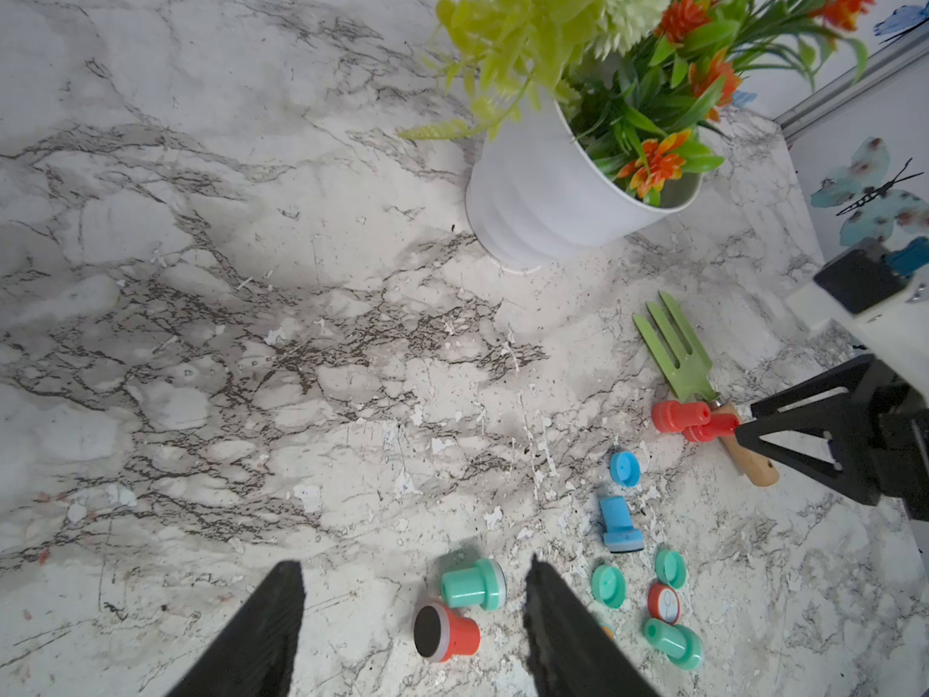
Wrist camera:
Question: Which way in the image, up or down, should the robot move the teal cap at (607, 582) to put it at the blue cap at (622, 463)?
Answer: up

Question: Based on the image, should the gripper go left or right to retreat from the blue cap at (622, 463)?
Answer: left

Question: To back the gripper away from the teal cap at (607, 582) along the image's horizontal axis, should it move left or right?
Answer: left

